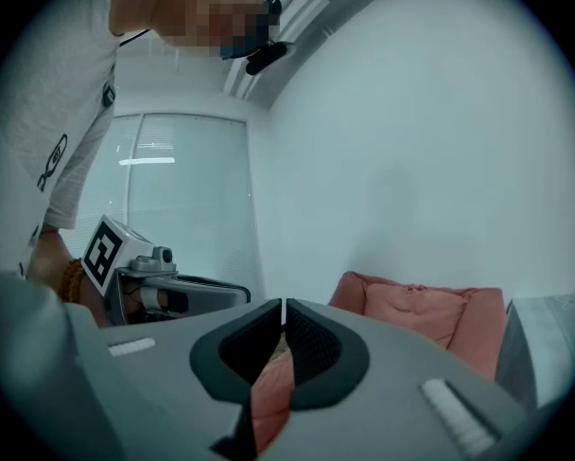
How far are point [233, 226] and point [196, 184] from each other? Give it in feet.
Somewhere around 1.7 feet.
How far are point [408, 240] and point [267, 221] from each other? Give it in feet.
Somewhere around 4.0 feet.
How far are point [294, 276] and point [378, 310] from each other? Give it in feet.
Somewhere around 3.1 feet.
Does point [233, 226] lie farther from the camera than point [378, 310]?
Yes.
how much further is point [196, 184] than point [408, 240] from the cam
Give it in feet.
About 1.8 feet further away.
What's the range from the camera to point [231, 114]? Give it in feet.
4.3 feet.
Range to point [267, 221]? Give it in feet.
That's 4.8 feet.
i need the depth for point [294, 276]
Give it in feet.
4.4 feet from the camera.
